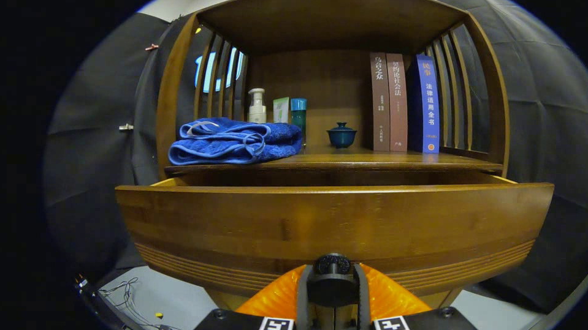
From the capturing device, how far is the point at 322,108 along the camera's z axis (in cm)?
55.0

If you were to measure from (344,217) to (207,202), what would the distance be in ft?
0.360

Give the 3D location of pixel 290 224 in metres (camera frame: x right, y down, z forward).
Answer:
(-0.003, 0.050, 0.143)

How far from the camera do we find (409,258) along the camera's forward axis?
0.129 m

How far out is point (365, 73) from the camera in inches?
20.20

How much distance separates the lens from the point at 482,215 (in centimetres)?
11.1

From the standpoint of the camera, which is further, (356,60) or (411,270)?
(356,60)

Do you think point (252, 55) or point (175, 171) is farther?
point (252, 55)

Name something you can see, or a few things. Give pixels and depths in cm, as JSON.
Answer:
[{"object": "blue towel", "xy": [235, 141], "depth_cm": 25.1}]

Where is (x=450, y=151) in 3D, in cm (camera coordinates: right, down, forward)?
(32.9, -4.5, 33.5)

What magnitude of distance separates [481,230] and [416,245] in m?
0.072

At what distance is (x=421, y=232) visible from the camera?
0.125 metres

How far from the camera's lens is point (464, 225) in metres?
0.115

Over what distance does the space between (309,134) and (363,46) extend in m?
0.358

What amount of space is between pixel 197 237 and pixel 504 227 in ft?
0.984

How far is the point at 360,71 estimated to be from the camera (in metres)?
0.515

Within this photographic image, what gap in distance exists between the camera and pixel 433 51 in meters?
0.341

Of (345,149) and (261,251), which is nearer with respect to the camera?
(261,251)
